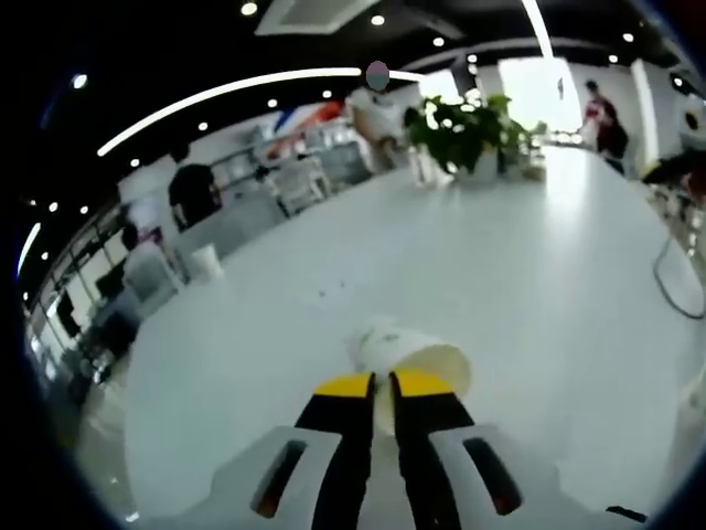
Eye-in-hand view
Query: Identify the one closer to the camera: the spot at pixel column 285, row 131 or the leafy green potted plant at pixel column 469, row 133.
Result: The leafy green potted plant at pixel column 469, row 133.
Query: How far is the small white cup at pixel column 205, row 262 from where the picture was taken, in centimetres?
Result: 56.2 cm.
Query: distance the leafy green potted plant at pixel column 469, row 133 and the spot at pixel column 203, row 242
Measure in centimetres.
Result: 95.2 cm.
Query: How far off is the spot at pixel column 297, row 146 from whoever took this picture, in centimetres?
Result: 445.2 cm.
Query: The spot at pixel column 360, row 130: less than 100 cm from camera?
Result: No.
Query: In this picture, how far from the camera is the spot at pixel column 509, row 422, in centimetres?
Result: 13.4 cm.
